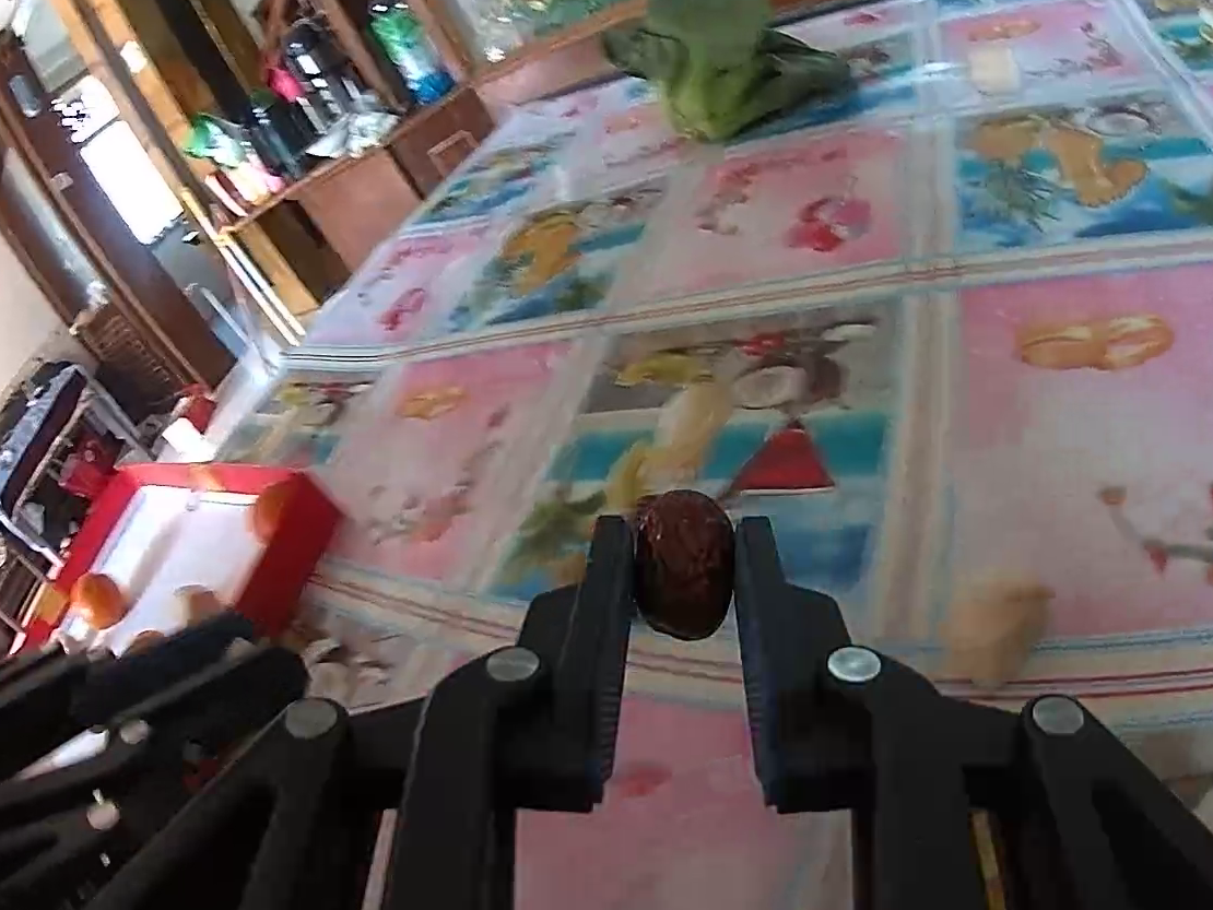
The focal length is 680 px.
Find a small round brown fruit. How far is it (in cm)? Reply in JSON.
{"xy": [686, 547], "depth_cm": 11.2}
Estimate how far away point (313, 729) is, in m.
0.062
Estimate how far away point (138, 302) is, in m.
2.718
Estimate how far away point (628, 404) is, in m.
0.254
